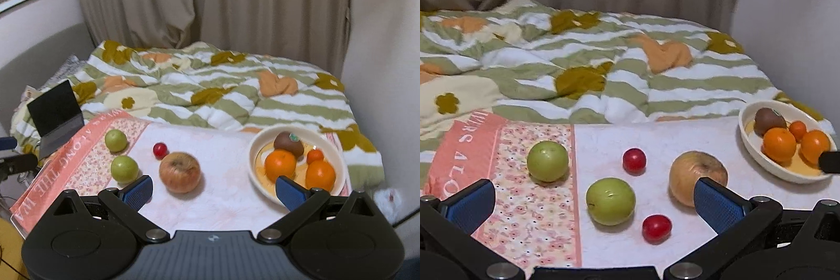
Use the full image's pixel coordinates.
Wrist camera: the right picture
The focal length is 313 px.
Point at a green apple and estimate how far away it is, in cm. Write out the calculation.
Pixel: (610, 201)
Edges: (585, 202), (636, 202)
Size in pixels = 636 - 585 = 51 px
Actual size ≈ 5.4 cm
Distance = focal length · actual size / size in pixels = 313 · 5.4 / 51 = 33.1 cm
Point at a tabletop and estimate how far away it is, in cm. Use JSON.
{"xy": [678, 137], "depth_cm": 47.2}
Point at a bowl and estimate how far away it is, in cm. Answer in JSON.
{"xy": [747, 137], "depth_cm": 43.0}
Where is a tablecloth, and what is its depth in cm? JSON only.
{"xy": [532, 221], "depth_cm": 33.5}
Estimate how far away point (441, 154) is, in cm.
38.5
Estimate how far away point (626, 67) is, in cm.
91.3
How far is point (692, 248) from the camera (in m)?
0.317
